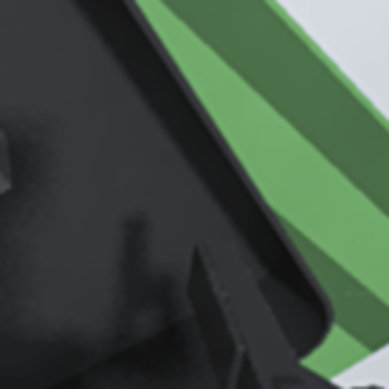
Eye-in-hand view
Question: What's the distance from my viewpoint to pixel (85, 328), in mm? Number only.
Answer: 316

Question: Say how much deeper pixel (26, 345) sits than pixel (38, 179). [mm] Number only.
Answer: 58

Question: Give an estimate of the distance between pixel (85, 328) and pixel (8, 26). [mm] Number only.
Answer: 162

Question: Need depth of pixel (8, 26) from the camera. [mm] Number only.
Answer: 212

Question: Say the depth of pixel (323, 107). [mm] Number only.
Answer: 278

